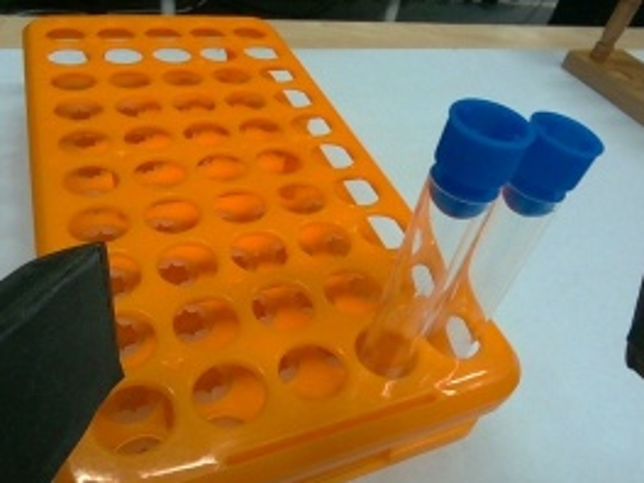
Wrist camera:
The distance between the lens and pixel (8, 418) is 0.06 m.
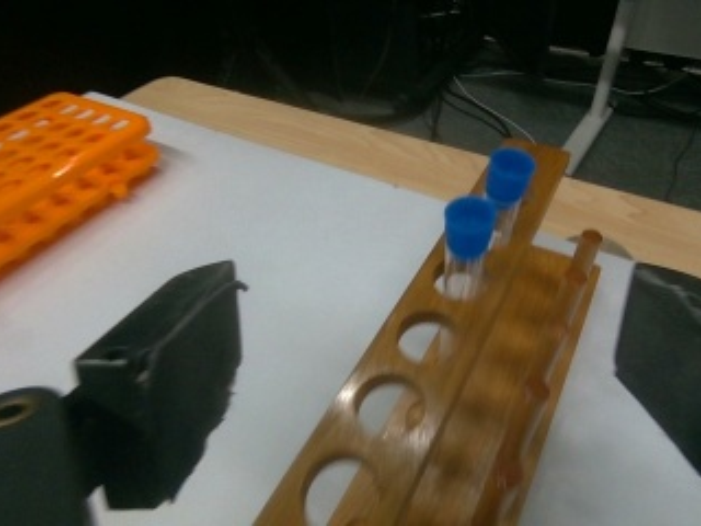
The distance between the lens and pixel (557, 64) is 1.86 m.
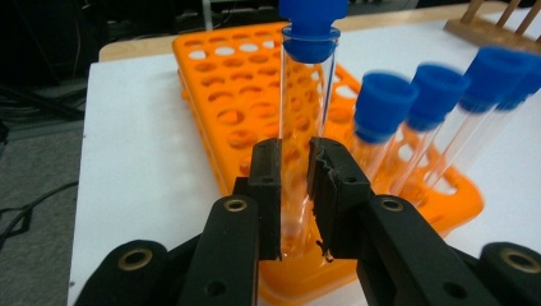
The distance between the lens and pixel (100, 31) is 1.48 m.
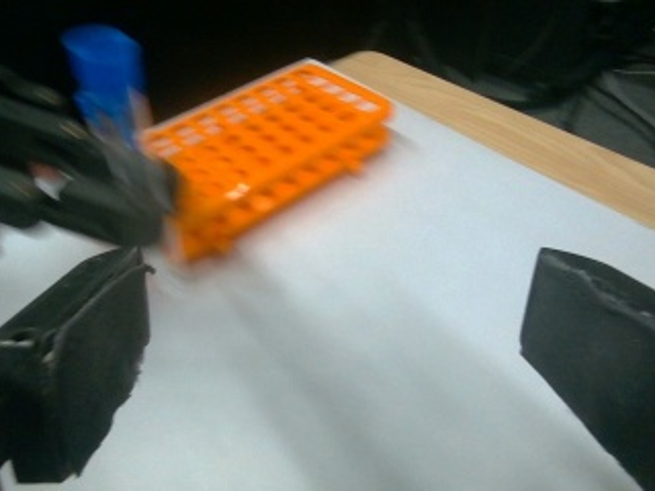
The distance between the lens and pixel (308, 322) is 0.30 m.
